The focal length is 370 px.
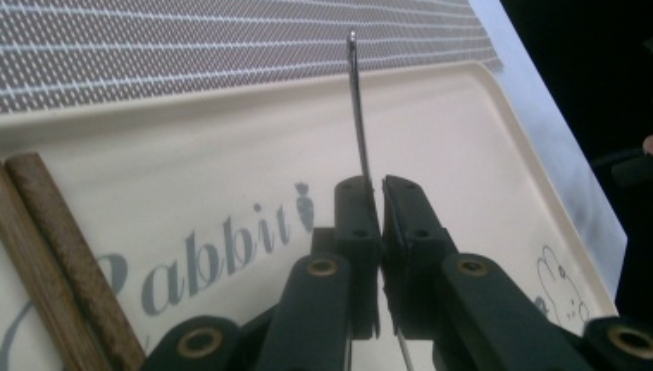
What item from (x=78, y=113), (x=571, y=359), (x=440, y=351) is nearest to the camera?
(x=571, y=359)

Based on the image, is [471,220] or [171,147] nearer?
[171,147]

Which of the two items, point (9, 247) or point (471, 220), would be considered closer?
point (9, 247)

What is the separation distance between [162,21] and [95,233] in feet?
0.277

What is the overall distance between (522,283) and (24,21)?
282 mm

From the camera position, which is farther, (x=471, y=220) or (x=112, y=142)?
(x=471, y=220)

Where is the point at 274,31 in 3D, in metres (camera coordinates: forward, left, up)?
(0.178, 0.024, 0.073)

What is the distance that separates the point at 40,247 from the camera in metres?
0.088

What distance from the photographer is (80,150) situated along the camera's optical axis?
10.4 cm

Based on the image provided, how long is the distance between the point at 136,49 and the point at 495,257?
0.726 feet

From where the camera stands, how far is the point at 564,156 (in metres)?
0.420

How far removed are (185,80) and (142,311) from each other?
8.1 cm

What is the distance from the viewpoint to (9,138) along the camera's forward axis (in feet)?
0.296

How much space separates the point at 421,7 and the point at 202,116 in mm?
248

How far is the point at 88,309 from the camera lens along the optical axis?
0.089 metres

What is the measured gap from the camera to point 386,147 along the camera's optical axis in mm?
198

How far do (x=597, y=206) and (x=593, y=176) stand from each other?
5.9cm

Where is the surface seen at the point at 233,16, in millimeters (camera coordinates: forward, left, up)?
(164, 41, 74)

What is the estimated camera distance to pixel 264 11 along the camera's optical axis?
0.179 meters

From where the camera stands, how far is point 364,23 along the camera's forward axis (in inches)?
9.26

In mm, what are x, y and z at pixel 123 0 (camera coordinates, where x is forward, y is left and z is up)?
(133, 72, 65)

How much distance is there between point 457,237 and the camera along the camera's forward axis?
0.699 feet

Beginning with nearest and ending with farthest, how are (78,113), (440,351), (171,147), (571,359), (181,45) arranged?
(571,359)
(440,351)
(78,113)
(171,147)
(181,45)
